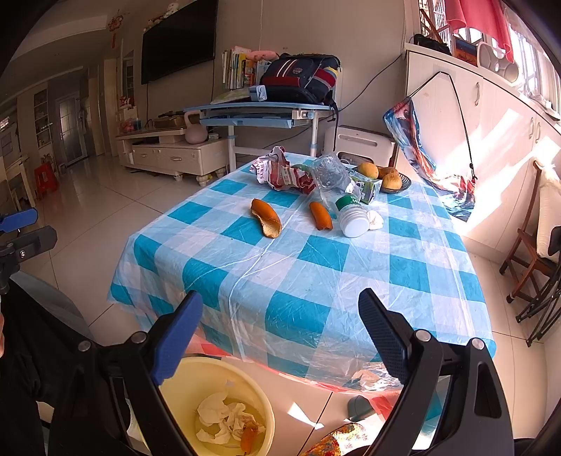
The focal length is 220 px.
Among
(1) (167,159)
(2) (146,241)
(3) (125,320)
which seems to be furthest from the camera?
(1) (167,159)

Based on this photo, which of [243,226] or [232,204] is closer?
[243,226]

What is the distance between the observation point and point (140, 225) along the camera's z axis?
1.081 metres

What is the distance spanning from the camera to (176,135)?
56.32 inches

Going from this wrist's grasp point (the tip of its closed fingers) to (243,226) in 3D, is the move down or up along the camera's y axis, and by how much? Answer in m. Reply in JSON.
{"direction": "up", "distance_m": 0.050}

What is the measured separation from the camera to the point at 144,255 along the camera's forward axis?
26.2 centimetres

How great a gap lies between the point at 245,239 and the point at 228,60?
141.2 centimetres

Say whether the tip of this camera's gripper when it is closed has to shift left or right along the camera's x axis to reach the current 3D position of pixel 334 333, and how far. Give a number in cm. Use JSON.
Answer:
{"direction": "right", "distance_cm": 4.7}

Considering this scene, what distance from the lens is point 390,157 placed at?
963 mm

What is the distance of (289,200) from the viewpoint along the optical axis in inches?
14.80

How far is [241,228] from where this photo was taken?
0.300 m

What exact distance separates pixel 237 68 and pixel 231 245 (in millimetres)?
1376

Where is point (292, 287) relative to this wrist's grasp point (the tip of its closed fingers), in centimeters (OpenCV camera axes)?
(1.1, 1.6, 8.3)

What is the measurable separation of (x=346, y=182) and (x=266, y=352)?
0.263 metres

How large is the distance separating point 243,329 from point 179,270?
0.101 meters

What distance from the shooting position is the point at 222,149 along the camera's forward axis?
57.15 inches

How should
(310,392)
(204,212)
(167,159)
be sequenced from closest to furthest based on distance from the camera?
(204,212) → (310,392) → (167,159)

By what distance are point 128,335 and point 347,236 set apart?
2.420 feet

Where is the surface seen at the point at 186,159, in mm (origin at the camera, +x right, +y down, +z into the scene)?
(-692, -553, 1402)

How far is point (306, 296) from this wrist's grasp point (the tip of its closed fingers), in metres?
0.079

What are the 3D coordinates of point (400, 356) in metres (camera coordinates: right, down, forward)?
(0.044, 0.045, 0.062)

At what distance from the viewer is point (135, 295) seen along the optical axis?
1.041 ft

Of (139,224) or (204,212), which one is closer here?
(204,212)

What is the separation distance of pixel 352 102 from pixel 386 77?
282mm

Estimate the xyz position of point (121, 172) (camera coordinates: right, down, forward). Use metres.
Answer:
(-1.837, -0.722, 1.923)

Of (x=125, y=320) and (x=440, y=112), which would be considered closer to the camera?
(x=125, y=320)

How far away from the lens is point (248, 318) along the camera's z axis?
0.688ft
